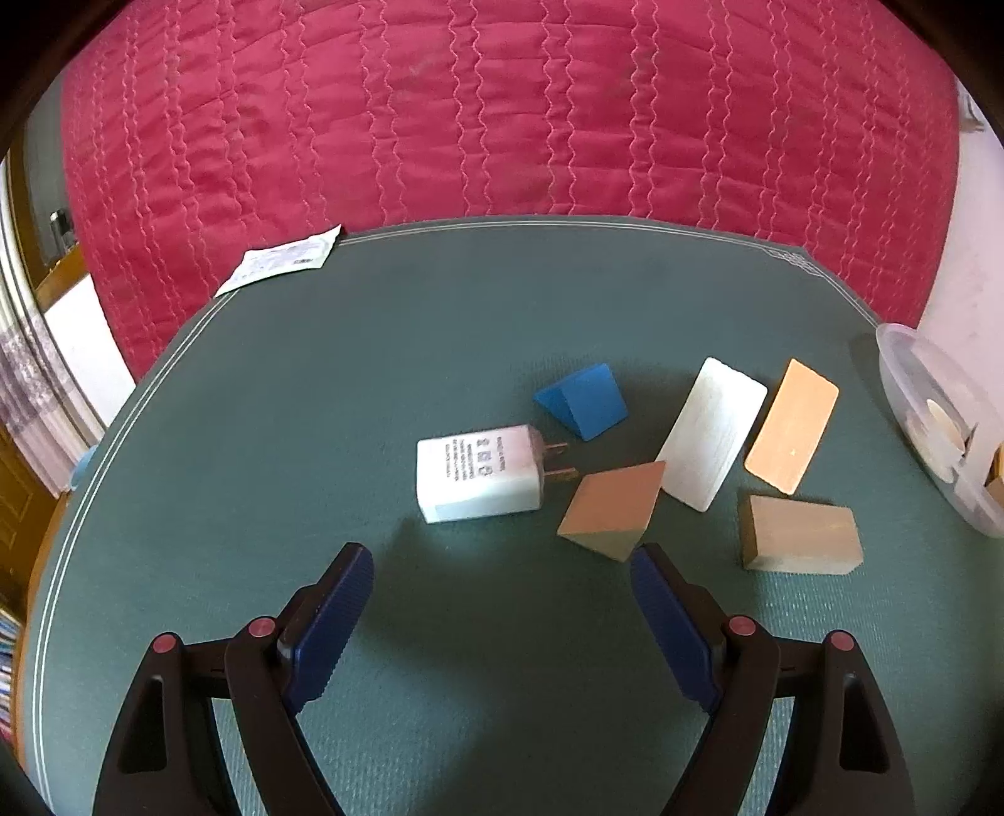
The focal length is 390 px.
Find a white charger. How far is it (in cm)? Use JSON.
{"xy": [475, 474], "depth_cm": 13.3}
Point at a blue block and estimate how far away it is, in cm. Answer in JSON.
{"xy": [587, 403], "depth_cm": 16.8}
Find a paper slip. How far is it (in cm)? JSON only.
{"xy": [308, 253], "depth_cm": 35.7}
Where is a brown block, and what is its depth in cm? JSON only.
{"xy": [796, 420], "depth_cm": 14.0}
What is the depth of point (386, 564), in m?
0.133
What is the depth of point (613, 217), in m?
0.397
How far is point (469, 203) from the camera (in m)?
0.393
